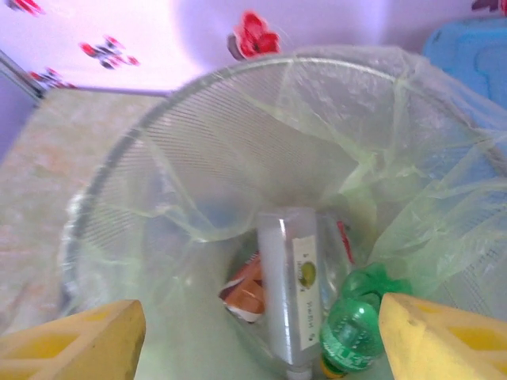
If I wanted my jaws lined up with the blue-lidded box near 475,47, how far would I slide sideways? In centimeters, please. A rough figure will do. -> Approximately 23 cm right.
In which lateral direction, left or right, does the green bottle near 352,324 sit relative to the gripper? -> Right!
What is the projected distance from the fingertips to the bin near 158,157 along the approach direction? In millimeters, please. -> Close to 161 mm.
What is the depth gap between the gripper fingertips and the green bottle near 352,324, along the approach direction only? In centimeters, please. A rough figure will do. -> 14 cm ahead.
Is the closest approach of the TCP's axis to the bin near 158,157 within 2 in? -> no
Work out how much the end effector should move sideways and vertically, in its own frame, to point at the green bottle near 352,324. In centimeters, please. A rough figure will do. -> You'd move 9 cm right and 16 cm down.
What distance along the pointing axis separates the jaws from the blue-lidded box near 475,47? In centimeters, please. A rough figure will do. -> Still 28 cm.
